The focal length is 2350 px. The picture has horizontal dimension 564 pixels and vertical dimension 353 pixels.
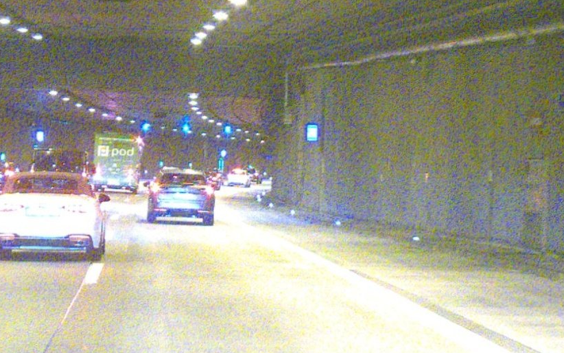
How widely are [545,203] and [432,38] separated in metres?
15.6

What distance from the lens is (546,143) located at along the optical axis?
41326 mm

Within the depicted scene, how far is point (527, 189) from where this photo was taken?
1715 inches

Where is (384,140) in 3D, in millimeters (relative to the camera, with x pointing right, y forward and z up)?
(3105, 71340, 1090)

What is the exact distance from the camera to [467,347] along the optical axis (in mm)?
20473

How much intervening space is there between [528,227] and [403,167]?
2239 cm

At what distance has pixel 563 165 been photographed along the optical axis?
3965 centimetres

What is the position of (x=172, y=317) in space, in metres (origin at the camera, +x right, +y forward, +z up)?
(-1.13, 24.16, -1.44)

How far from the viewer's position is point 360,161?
79456 mm

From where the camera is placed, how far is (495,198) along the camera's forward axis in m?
47.4

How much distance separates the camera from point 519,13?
133 ft

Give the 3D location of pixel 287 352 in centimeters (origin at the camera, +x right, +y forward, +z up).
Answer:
(4, 1974, -147)

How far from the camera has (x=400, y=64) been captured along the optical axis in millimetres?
67164

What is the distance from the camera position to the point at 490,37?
1914 inches
